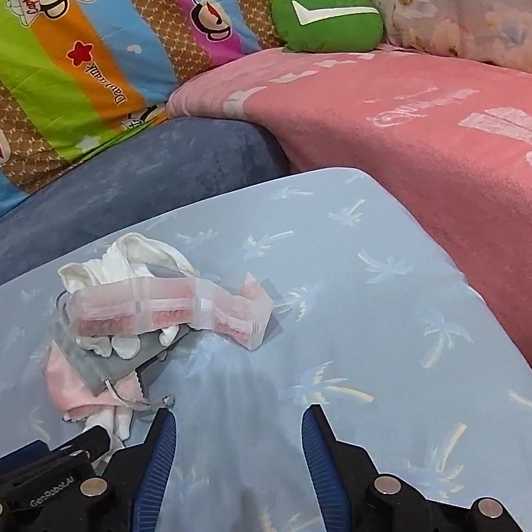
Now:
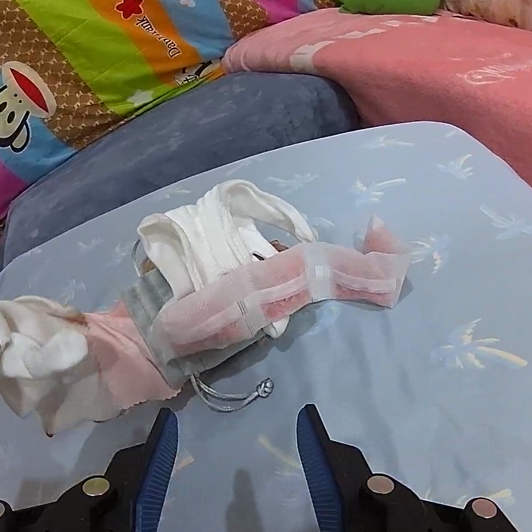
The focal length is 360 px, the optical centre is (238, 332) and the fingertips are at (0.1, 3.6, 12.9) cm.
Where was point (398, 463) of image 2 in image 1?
[242, 485]
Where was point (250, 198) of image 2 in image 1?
[140, 246]
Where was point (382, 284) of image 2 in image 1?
[241, 324]
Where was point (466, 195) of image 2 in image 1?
[348, 242]
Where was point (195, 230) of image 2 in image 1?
[102, 274]
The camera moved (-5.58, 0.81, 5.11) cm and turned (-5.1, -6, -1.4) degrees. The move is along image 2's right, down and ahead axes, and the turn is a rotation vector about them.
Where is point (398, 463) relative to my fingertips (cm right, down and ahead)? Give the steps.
Same point in image 1: (242, 485)
Lens distortion: too large to triangulate
Estimated depth: about 15.5 cm
Right of the camera: about 7.8 cm
Down from the camera: about 6.4 cm
Offset = (right, down, depth) - fingertips = (7.8, 6.4, 15.5) - (0.1, 3.6, 12.9) = (7.7, 2.8, 2.6) cm
Is that point where the fingertips would close? no
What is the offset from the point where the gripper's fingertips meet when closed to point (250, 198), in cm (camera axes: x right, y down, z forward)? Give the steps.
Same point in image 1: (140, 246)
Lens distortion: too large to triangulate
Estimated depth: about 20.1 cm
Right of the camera: about 0.7 cm
Down from the camera: about -7.9 cm
Offset = (right, down, depth) - fingertips = (0.7, -7.9, 20.1) - (0.1, 3.6, 12.9) = (0.6, -11.5, 7.2) cm
Is that point where the fingertips would close? no
